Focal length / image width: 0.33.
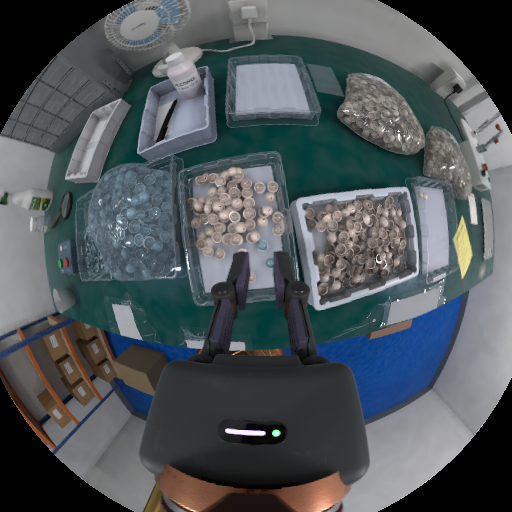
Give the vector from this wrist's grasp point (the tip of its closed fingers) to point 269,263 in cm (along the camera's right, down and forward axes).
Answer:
(1.5, -0.3, 10.5)

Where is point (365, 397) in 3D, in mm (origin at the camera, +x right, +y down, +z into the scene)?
(1157, 1495, 1089)

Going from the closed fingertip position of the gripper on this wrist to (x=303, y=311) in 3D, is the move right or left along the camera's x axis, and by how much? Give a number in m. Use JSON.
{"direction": "right", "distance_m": 0.021}

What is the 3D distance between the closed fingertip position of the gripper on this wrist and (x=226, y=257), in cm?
11.8

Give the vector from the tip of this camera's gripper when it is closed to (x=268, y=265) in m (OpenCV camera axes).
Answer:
(0.013, -0.001, 0.104)

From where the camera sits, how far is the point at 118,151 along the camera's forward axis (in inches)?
9.43

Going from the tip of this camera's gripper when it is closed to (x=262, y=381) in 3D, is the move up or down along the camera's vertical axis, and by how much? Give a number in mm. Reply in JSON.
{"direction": "down", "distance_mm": 25}

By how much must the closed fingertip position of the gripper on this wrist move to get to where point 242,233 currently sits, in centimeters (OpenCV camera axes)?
(-2.3, -4.6, 10.3)

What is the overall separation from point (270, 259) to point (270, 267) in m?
0.01

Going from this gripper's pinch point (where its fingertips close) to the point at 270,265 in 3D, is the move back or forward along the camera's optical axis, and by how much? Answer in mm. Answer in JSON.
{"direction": "forward", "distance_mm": 105}

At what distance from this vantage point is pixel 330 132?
218mm

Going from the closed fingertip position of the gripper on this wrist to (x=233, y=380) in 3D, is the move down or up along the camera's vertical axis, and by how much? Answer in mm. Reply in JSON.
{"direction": "down", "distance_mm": 25}

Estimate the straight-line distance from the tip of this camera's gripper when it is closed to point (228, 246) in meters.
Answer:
0.12

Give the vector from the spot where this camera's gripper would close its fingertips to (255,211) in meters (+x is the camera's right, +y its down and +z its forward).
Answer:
(-0.005, -0.075, 0.091)

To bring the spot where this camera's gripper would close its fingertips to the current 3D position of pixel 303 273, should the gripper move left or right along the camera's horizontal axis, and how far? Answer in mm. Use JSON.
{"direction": "right", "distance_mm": 66}

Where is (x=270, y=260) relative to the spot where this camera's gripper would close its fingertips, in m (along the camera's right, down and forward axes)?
(0.016, -0.008, 0.103)

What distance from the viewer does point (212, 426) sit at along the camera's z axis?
30 mm

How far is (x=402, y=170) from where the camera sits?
214 mm
